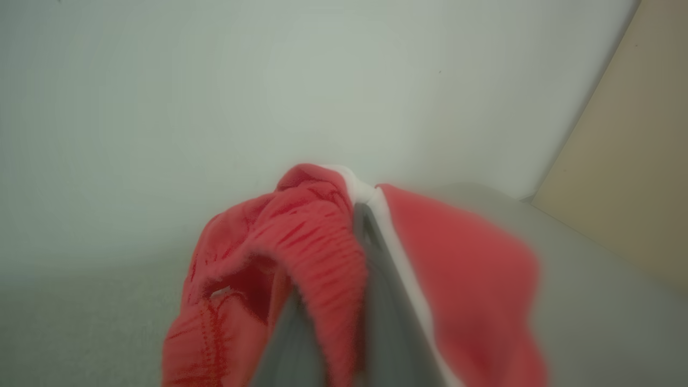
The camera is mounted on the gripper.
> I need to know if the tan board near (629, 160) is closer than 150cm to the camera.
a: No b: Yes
b
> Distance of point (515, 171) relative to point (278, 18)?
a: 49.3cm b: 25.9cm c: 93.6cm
c
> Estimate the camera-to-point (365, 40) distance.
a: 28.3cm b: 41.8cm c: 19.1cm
b
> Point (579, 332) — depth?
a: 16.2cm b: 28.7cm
b
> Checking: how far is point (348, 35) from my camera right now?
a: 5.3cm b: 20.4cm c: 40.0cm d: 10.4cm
c
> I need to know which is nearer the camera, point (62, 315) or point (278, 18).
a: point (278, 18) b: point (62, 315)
b
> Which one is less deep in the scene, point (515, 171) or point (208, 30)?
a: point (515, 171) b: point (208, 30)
b
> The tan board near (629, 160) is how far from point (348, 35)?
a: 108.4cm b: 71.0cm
a
